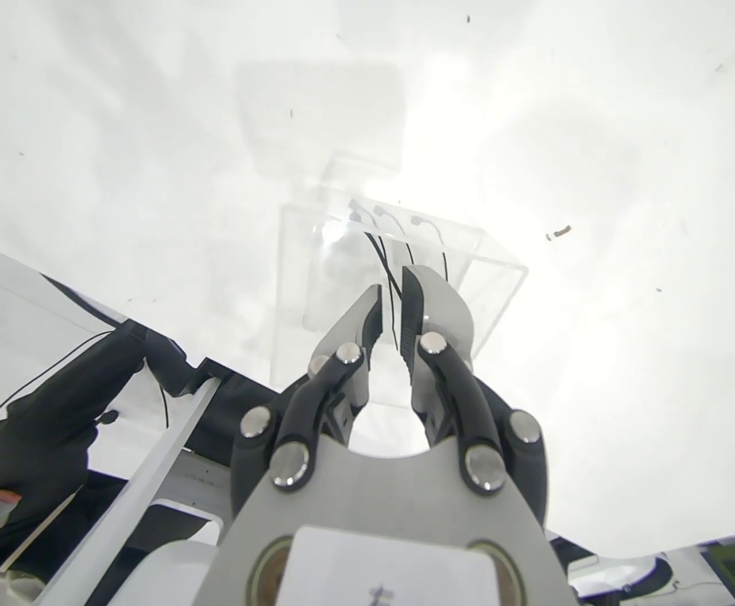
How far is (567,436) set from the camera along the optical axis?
221 millimetres

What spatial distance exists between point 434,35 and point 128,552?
0.543 meters

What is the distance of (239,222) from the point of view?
0.432 ft

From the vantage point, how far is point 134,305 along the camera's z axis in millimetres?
156

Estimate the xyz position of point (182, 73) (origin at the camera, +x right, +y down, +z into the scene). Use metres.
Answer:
(-0.083, -0.084, 0.102)

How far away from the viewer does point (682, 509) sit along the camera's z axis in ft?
0.948

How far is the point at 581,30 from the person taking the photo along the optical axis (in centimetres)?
9.6

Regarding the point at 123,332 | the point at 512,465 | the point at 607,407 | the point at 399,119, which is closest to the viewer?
the point at 512,465

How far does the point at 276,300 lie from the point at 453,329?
11.1 cm

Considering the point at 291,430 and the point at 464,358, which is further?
the point at 464,358

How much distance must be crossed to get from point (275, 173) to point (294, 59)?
44 mm

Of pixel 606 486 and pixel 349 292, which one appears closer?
pixel 349 292

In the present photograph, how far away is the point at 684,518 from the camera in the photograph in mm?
301

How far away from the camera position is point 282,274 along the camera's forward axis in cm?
14.6

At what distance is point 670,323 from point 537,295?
0.092 metres

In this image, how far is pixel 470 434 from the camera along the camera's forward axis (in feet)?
0.202

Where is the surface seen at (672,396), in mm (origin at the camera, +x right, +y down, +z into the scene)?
(217, 87, 195)
